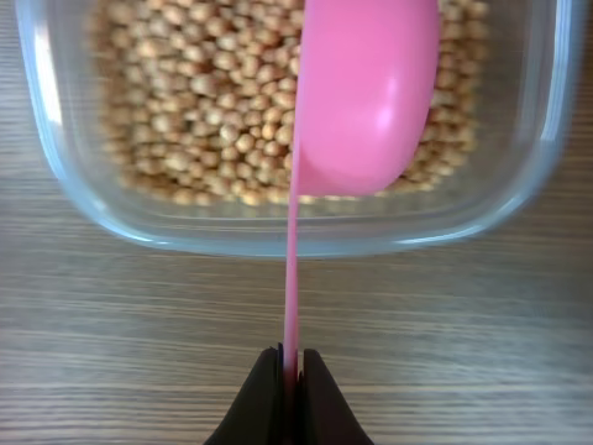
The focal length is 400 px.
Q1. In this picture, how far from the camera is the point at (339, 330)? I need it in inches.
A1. 8.5in

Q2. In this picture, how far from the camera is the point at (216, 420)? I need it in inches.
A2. 9.0in

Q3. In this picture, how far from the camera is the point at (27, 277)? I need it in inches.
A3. 8.2in

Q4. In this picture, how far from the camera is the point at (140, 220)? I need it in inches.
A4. 5.1in

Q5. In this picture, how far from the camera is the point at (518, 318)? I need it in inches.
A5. 8.4in

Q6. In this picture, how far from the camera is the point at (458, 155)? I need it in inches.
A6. 6.0in

